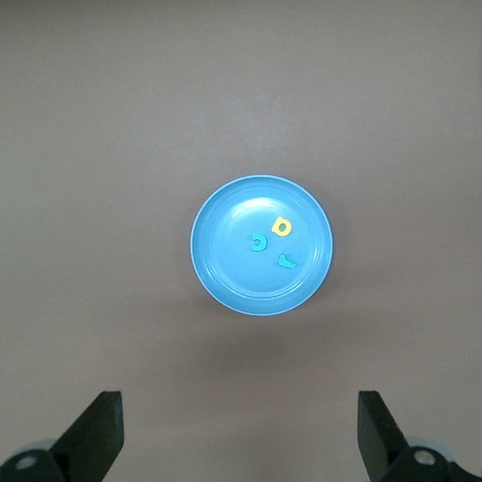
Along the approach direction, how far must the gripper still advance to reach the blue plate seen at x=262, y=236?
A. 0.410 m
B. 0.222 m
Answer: A. 0.410 m
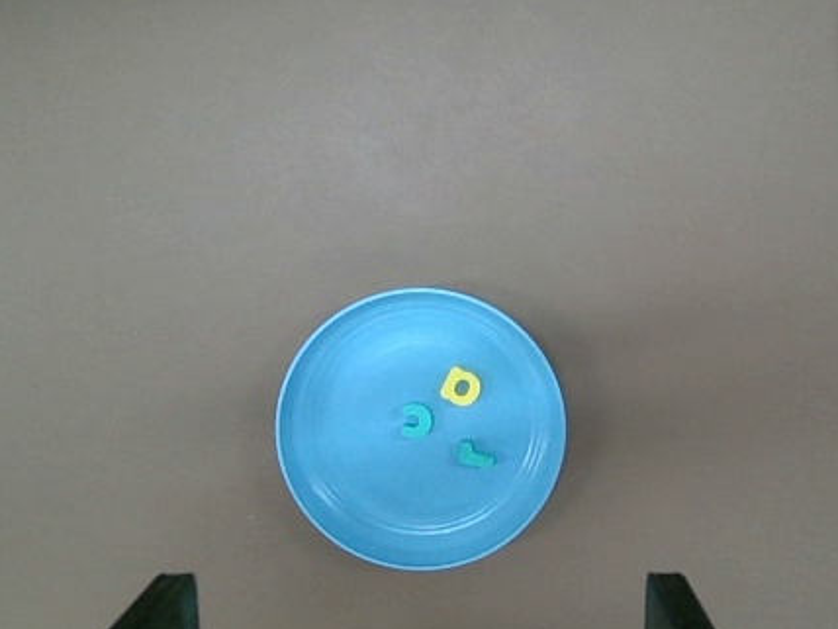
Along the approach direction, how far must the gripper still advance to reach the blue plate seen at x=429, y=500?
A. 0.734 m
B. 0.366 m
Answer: B. 0.366 m
